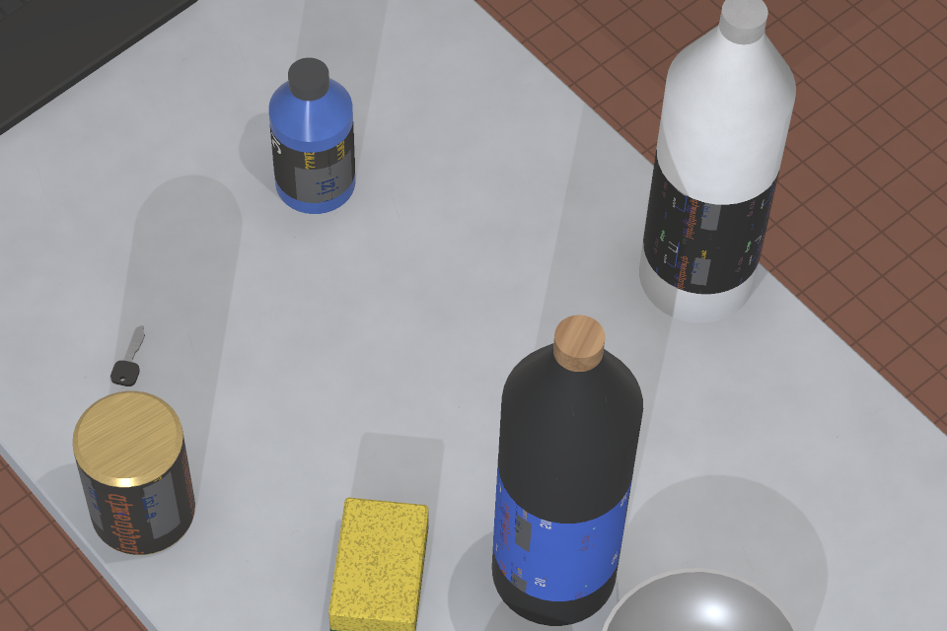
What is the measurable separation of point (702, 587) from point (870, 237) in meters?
1.256

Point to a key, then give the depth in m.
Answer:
(127, 365), 1.718 m

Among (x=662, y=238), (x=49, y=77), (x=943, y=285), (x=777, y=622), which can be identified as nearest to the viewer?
(x=777, y=622)

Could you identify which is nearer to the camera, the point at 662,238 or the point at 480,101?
the point at 662,238

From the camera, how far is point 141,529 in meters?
1.603

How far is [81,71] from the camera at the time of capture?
1.854 metres

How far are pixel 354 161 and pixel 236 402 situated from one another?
216 mm

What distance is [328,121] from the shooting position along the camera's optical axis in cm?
171.7

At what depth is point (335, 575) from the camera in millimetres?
1597

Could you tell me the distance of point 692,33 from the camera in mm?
2945

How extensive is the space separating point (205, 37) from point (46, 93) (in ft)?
0.453

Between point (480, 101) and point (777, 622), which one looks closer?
point (777, 622)

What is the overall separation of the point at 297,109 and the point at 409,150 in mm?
147

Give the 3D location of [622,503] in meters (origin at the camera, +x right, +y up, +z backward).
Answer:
(0.096, -0.121, -1.504)

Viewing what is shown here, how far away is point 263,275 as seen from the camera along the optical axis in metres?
1.767

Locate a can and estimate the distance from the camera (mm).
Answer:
(134, 472), 1550 mm

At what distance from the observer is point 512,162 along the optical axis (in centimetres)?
182.8

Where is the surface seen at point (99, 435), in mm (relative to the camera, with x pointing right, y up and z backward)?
(-251, -80, -1565)

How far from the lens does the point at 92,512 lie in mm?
1612
